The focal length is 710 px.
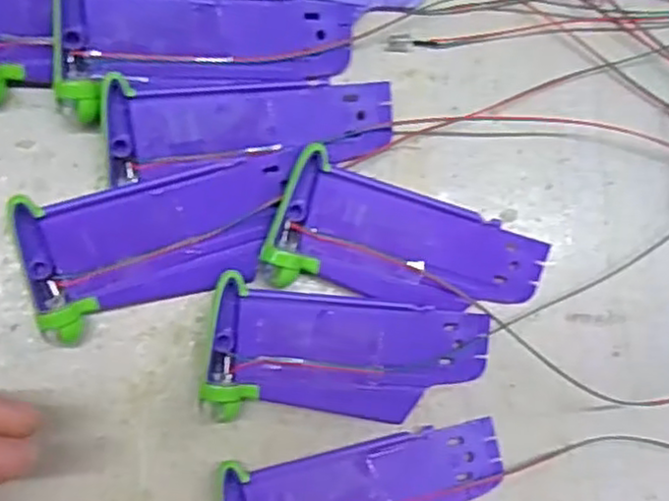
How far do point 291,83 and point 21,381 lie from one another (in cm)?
12.3

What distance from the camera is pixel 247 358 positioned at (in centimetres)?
21.7

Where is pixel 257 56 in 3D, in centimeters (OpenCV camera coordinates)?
(-2.5, -6.2, 22.5)

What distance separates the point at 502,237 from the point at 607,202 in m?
0.046

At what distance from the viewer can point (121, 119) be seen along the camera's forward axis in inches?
8.34

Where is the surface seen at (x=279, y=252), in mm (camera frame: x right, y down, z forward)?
(-17, 1, 215)

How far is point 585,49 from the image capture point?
0.822ft

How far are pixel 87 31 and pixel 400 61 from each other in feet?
0.330

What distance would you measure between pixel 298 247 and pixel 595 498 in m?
0.131

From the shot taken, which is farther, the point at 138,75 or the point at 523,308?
the point at 523,308

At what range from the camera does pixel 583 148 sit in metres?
0.251

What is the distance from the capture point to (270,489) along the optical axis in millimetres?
216

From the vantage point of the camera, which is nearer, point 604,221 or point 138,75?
point 138,75

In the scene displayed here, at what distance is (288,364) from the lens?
0.724 ft

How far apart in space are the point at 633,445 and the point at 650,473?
0.012 metres

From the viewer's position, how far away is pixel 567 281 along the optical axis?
0.243m

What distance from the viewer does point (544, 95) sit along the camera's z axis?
25.0cm

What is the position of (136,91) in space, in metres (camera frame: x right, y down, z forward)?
(-0.059, -0.048, 0.212)

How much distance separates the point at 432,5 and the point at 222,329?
0.430 ft

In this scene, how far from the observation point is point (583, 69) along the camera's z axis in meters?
0.251

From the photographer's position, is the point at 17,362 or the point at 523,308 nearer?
the point at 17,362
